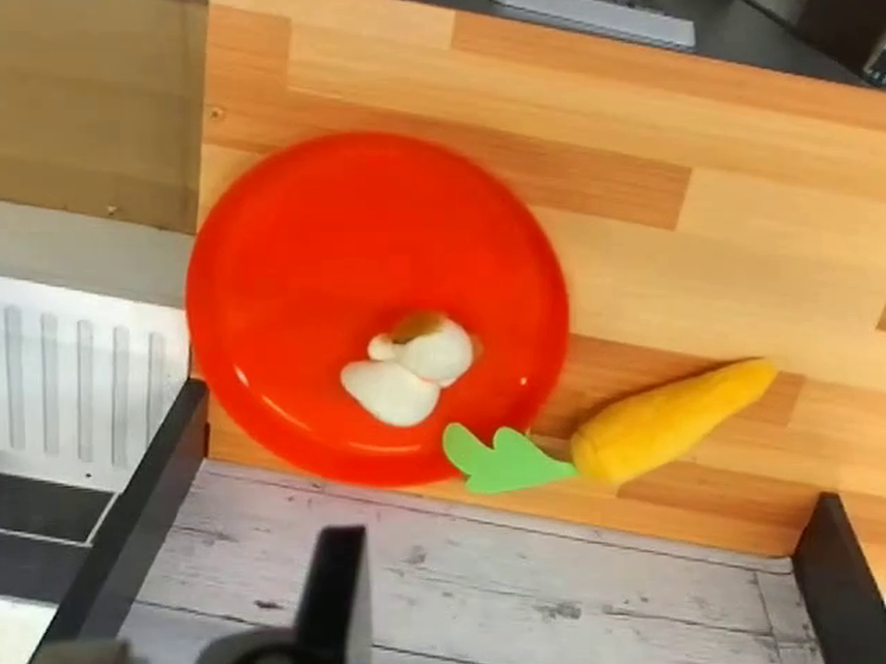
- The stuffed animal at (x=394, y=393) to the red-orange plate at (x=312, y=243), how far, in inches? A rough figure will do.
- Between the stuffed animal at (x=394, y=393) and the red-orange plate at (x=312, y=243), the distance is 3 in.
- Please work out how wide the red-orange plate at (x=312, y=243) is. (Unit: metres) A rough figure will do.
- The red-orange plate at (x=312, y=243) has a width of 0.19 m.
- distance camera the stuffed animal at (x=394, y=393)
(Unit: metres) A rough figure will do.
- The camera is separated from the stuffed animal at (x=394, y=393) by 0.49 m.
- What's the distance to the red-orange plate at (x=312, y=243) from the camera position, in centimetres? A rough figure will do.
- From where the picture was taken, the red-orange plate at (x=312, y=243) is about 49 cm away.
